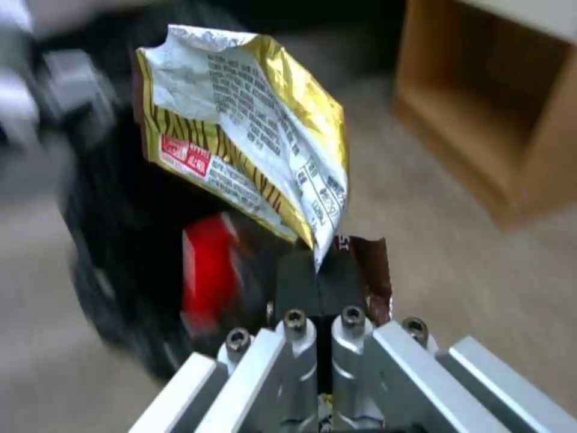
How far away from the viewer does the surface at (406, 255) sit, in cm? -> ~57.0 cm.
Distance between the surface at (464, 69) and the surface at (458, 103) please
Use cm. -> ~13.8 cm.
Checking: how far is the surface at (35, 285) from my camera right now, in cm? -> ~55.9 cm.
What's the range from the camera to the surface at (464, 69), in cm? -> ~85.3 cm.
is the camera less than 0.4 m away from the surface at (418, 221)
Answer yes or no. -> No.
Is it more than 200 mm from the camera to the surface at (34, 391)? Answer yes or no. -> Yes.
